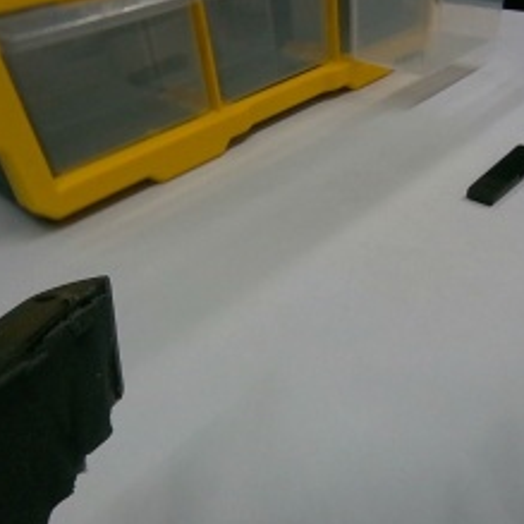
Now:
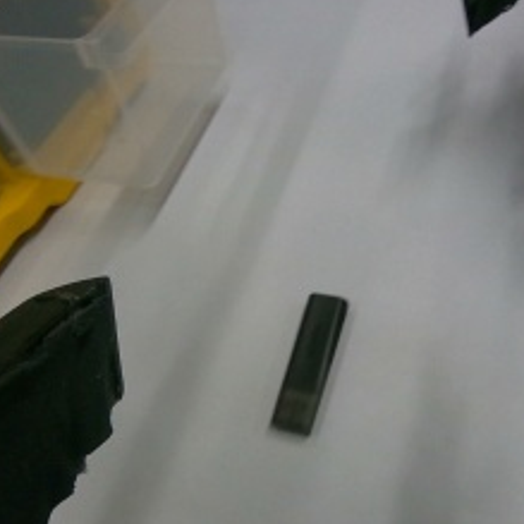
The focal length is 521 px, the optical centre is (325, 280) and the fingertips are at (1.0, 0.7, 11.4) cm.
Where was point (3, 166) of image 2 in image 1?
[336, 48]
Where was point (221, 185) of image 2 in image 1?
[464, 102]
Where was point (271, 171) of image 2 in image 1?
[504, 102]
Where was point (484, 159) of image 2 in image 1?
out of view
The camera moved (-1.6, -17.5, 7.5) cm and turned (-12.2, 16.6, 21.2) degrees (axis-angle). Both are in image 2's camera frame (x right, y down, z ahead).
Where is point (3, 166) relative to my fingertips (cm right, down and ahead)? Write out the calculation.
Same point in image 1: (336, 48)
Lens distortion: small
With the camera's turn undone = (336, 48) rotated by (12.2, -16.6, -21.2) degrees = (48, -76)
Parallax in y = -76 − 166 = -242 px
Pixels from centre = -76 − 280 = -356 px
Depth = (focal length × move down − pixels from centre × move ahead) / parallax = (521 × (-17.5) − (-356) × 7.5) / (-242) = (-9117.5 − (-2670)) / (-242) = -6447.5 / (-242) = 26.6 cm
Right of the camera ≈ -16.6 cm
Down from the camera ≈ -5.9 cm
Offset = (right, down, depth) − fingertips = (-16.6, -5.9, 26.6) − (1.0, 0.7, 11.4) = (-17.6, -6.6, 15.2) cm
If I closed now, would that point be between the fingertips? no
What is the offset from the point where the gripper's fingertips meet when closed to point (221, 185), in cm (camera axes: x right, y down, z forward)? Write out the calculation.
Same point in image 1: (464, 102)
Lens distortion: small
With the camera's turn undone = (464, 102) rotated by (12.2, -16.6, -21.2) degrees = (218, -42)
Parallax in y = -42 − 185 = -227 px
Pixels from centre = -42 − 280 = -322 px
Depth = (focal length × move down − pixels from centre × move ahead) / parallax = (521 × (-17.5) − (-322) × 7.5) / (-227) = (-9117.5 − (-2415)) / (-227) = -6702.5 / (-227) = 29.5 cm
Right of the camera = (x − centre x) × depth / focal length = (221 − 325) × 29.5 / 521 = -5.9 cm
Down from the camera = (y − centre y) × depth / focal length = (185 − 280) × 29.5 / 521 = -5.4 cm
Offset = (right, down, depth) − fingertips = (-5.9, -5.4, 29.5) − (1.0, 0.7, 11.4) = (-6.9, -6.1, 18.1) cm
If I closed now, would that point be between the fingertips? no
